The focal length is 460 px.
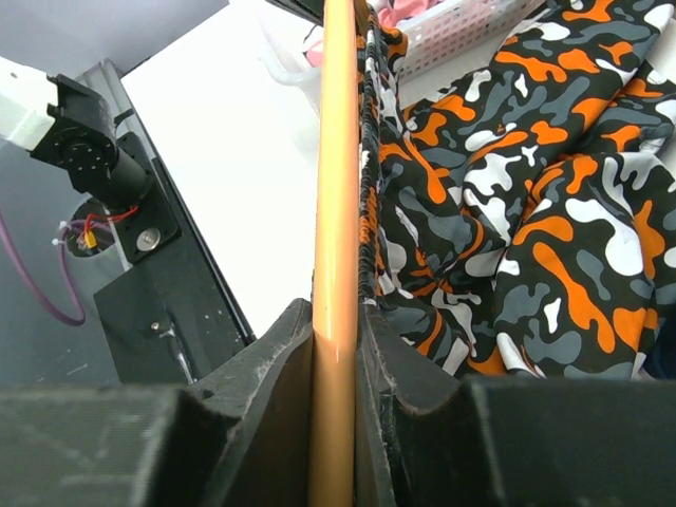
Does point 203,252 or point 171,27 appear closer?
point 203,252

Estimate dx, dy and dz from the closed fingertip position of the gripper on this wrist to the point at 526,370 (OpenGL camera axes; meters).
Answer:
(0.134, -0.065, -0.171)

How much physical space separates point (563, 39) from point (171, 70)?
515 mm

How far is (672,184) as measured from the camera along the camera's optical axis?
34.7 centimetres

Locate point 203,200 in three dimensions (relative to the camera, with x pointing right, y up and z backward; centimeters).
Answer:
(-15.8, 6.3, -53.7)

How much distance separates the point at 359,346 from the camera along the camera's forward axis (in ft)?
0.356

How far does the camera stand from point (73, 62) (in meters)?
0.689

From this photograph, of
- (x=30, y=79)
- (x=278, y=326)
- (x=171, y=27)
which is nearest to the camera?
(x=278, y=326)

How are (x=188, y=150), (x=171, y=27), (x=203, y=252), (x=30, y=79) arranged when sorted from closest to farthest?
(x=30, y=79) → (x=203, y=252) → (x=188, y=150) → (x=171, y=27)

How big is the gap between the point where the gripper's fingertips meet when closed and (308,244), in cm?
32.5

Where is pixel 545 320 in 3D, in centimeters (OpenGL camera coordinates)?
(14.5, -4.7, -31.7)

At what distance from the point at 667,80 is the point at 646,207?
0.144 metres

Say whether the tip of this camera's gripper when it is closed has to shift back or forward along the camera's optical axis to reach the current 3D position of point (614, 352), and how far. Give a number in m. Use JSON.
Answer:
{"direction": "forward", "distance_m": 0.147}

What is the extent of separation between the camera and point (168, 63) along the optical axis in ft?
2.191

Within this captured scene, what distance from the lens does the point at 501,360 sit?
33.6 centimetres

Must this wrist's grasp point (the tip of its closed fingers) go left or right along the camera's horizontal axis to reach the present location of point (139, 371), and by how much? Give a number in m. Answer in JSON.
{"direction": "left", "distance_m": 0.198}

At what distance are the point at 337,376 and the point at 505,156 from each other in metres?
0.340

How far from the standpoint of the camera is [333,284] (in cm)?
11.3

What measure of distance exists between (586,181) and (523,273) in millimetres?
83

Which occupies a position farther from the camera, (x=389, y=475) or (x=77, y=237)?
(x=77, y=237)

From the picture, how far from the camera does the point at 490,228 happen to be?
1.181 ft

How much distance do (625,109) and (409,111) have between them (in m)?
0.202

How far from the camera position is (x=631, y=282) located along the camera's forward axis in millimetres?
303

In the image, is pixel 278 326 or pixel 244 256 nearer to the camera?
pixel 278 326

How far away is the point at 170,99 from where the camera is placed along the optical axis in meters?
0.630

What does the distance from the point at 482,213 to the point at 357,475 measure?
0.306 metres

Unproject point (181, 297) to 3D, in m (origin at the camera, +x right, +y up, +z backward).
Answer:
(-0.166, -0.046, -0.483)
